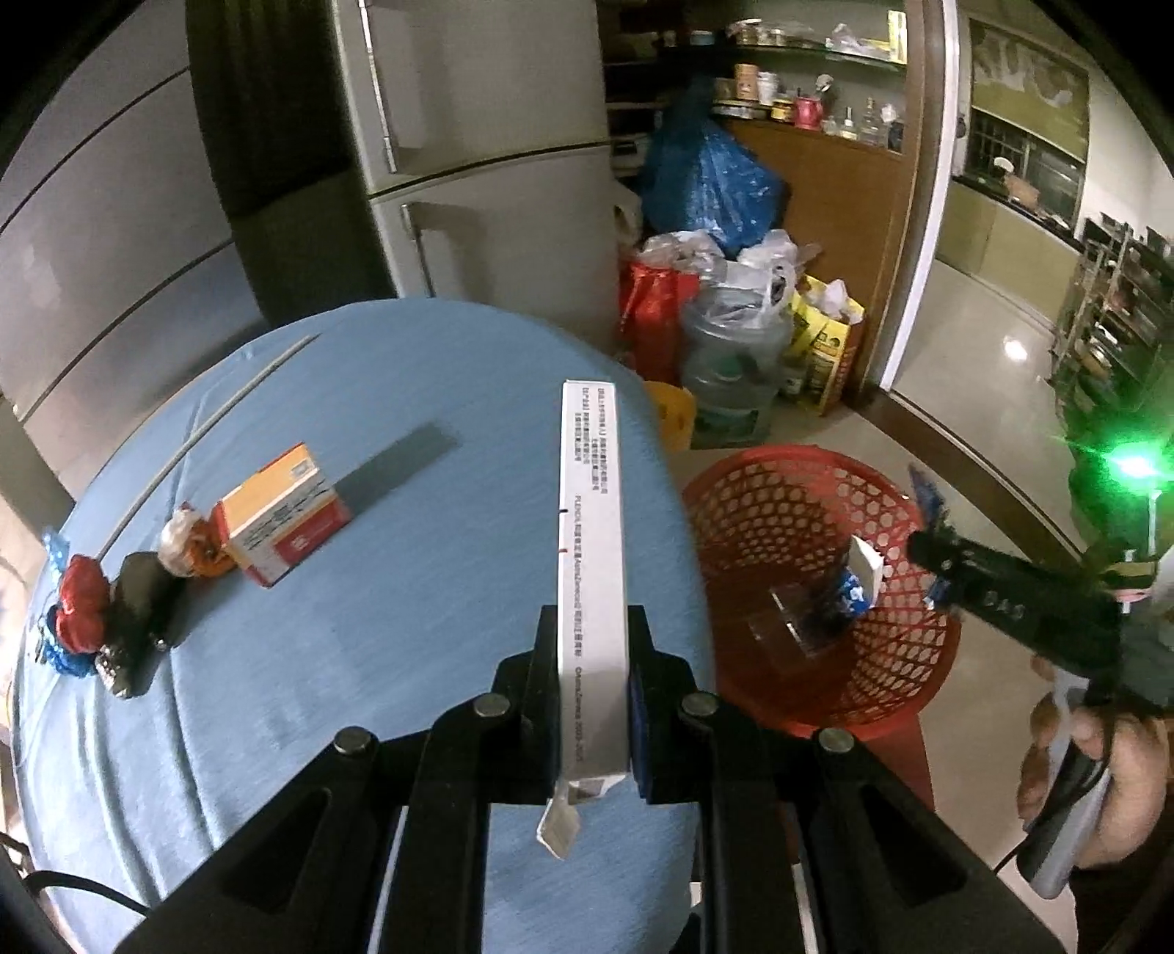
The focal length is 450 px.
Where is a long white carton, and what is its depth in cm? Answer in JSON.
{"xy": [591, 543], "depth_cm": 10.2}
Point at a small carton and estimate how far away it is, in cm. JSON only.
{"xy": [862, 580], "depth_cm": 31.4}
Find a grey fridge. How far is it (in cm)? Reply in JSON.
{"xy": [477, 147], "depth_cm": 60.7}
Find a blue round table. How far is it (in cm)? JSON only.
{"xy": [381, 587], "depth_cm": 23.9}
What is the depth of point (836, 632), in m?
0.342
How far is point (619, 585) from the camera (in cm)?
9.8
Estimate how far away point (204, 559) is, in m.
0.234
